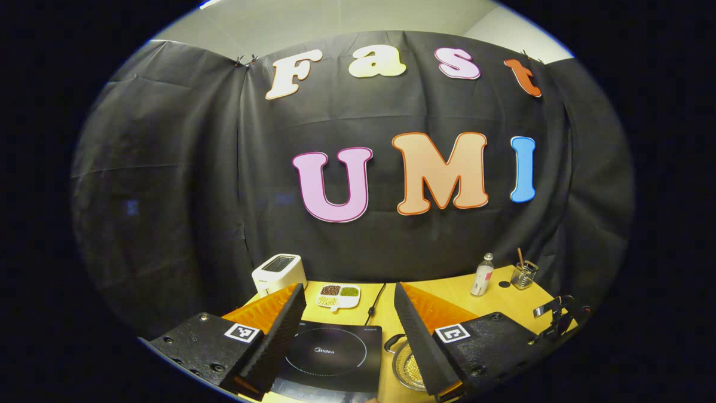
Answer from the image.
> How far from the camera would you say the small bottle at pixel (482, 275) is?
47.6cm
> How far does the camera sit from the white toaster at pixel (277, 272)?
53.4cm
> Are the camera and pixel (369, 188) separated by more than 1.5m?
no
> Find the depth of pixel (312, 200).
69.1cm
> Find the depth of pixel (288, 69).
62.0cm
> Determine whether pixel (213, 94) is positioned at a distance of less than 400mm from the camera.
no
